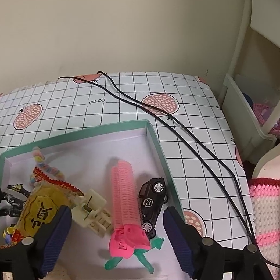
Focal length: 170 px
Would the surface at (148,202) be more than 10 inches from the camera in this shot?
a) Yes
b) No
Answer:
b
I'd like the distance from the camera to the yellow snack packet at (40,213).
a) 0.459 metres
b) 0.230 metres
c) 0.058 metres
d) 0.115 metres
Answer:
d
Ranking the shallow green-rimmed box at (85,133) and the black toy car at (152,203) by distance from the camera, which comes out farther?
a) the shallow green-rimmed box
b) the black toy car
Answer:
a
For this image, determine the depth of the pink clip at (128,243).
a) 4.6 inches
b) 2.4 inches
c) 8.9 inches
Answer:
a
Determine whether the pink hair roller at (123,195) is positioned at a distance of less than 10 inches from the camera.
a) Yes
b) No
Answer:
a
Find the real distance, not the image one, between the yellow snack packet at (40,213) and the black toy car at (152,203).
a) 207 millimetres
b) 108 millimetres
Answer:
b
